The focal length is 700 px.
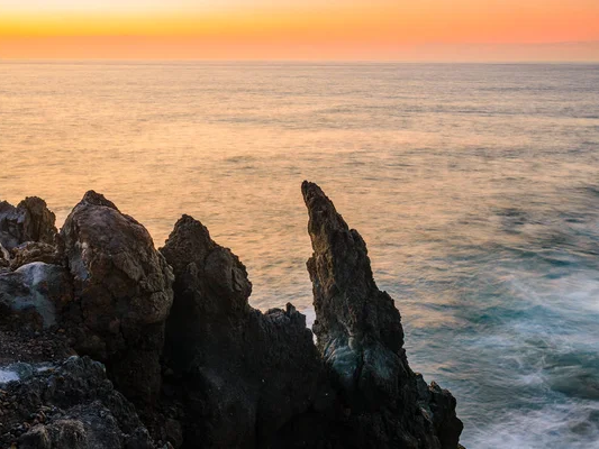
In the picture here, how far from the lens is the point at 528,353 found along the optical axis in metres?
26.1

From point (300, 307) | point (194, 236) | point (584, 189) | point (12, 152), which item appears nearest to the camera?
point (194, 236)

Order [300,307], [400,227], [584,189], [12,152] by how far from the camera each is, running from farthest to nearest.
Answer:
[12,152] → [584,189] → [400,227] → [300,307]

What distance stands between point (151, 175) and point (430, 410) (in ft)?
150

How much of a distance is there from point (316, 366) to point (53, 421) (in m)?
6.19

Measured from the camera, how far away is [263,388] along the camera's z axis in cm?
1276

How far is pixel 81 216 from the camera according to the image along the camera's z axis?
37.0ft

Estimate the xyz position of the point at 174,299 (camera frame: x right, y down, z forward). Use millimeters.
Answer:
(-2228, 1335, 12591)

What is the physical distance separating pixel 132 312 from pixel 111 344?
1.91ft

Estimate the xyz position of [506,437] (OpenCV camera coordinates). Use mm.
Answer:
(6168, 6352, 20966)

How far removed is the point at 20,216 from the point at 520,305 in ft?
71.0

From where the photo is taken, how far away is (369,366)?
14.1 metres

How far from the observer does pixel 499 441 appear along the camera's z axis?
20.8 m

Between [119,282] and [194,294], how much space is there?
1.89 m

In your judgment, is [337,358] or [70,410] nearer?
[70,410]

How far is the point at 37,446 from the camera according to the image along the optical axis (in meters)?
7.65

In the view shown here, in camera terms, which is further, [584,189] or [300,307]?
[584,189]

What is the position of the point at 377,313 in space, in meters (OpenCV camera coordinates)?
(1.69, 1.95, 15.36)

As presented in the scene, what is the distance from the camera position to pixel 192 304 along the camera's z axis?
12456mm

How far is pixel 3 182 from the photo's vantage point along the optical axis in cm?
5175

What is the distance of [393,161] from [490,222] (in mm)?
24263

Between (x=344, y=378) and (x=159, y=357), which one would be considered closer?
(x=159, y=357)

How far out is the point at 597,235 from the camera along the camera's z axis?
138 ft
